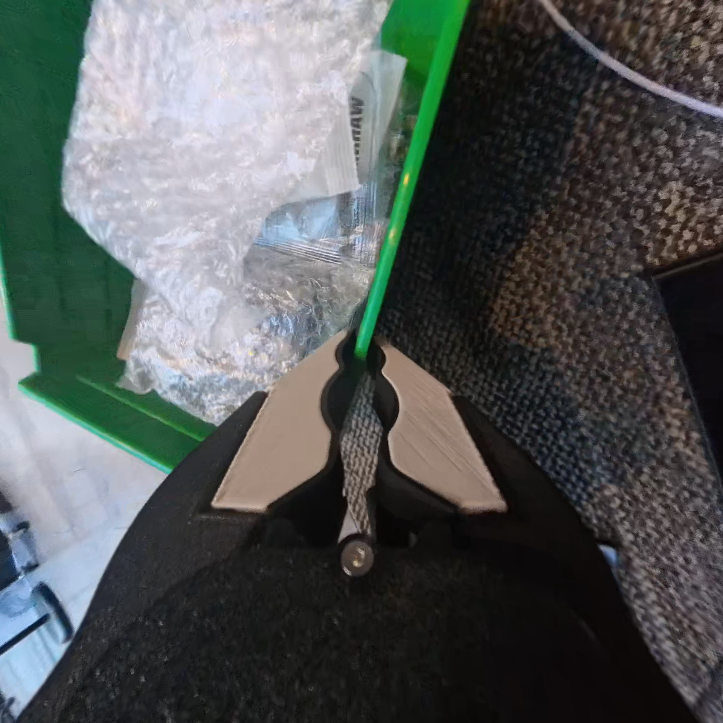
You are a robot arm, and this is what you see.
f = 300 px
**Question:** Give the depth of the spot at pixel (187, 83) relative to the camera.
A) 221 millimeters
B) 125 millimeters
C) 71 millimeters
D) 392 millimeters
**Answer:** B)

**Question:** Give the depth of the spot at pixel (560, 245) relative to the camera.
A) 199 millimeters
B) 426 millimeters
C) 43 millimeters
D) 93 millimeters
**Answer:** A)

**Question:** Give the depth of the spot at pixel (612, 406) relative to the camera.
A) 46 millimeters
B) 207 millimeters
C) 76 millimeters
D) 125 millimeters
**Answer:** B)

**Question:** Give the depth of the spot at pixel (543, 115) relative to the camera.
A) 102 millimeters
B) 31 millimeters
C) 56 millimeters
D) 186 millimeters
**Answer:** D)

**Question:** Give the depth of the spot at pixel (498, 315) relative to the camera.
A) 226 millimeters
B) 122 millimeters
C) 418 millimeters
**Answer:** A)

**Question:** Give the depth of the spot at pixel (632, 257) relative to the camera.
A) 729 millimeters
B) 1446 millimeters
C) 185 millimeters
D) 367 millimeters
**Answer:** C)

